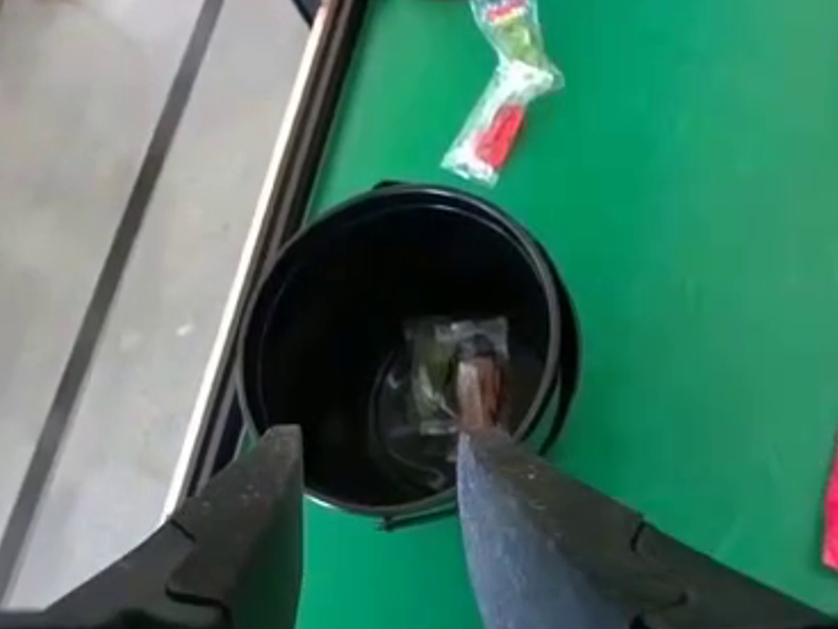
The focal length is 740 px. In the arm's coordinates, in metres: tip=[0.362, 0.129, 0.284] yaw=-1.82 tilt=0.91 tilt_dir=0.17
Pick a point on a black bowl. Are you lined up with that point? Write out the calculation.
Black bowl: pixel (406, 347)
Spot straight below the gripper: (627, 614)
Error right in the image ≈ -0.090 m
Error up in the image ≈ 0.142 m
Image right, in the arm's axes = (cos(yaw), sin(yaw)) = (cos(-1.82), sin(-1.82)) = (-0.247, -0.969)
Image up, in the arm's axes = (-sin(yaw), cos(yaw)) = (0.969, -0.247)
Move = error right × image right + error up × image up = -0.090 × (-0.247, -0.969) + 0.142 × (0.969, -0.247) = (0.160, 0.052) m
New position = tip + move = (0.362, 0.129) + (0.160, 0.052) = (0.522, 0.181) m
Distance to move = √(0.160² + 0.052²) = 0.168 m
Lined up (within 0.02 m)? 0.168 ≥ 0.02, so no
